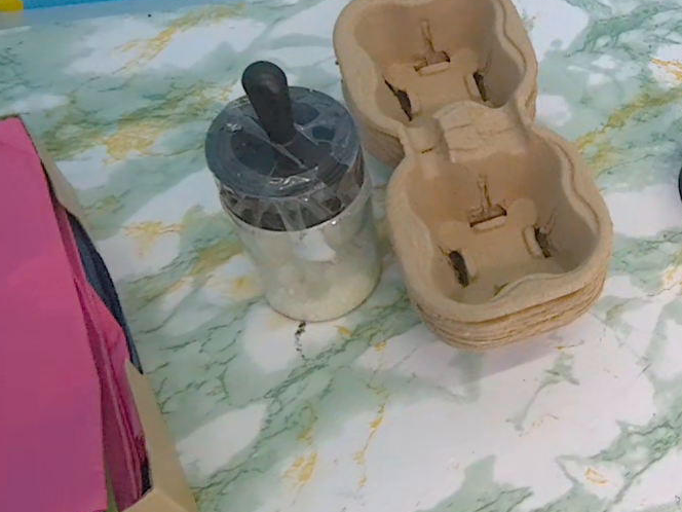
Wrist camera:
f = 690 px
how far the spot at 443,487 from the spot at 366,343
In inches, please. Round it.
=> ~3in
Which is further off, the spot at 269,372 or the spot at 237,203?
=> the spot at 269,372
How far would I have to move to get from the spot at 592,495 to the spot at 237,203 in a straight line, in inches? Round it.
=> ~9in
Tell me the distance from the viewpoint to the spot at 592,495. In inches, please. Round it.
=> ~14in
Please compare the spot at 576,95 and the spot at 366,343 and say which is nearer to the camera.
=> the spot at 366,343
